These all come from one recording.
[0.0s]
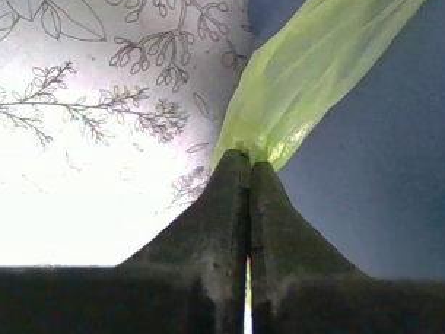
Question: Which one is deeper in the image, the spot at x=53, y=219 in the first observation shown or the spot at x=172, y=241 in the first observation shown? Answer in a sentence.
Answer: The spot at x=53, y=219 in the first observation shown is the more distant one.

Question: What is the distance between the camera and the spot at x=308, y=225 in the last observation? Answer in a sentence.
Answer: I'd say 101 mm.

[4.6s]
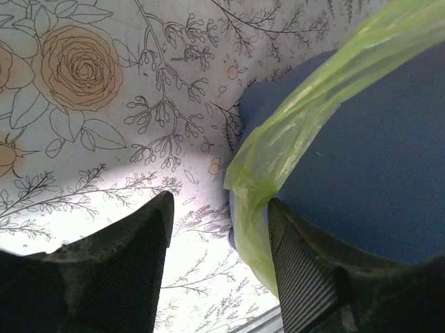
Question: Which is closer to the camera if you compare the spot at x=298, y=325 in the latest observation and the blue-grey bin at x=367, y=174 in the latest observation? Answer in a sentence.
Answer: The spot at x=298, y=325 in the latest observation is nearer.

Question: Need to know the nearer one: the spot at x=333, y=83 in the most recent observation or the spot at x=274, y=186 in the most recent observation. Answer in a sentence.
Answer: The spot at x=333, y=83 in the most recent observation is closer to the camera.

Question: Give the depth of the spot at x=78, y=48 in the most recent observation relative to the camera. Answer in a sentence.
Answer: I'd estimate 131 mm.

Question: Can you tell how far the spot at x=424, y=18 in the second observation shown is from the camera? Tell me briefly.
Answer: 107 mm, roughly.

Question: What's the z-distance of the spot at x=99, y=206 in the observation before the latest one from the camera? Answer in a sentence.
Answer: That's 232 mm.

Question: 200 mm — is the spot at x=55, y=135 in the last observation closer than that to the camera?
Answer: Yes

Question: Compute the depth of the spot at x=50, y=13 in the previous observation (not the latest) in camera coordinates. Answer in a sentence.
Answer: The camera is 196 mm from the spot at x=50, y=13 in the previous observation (not the latest).

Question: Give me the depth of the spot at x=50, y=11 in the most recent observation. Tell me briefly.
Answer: About 121 mm.

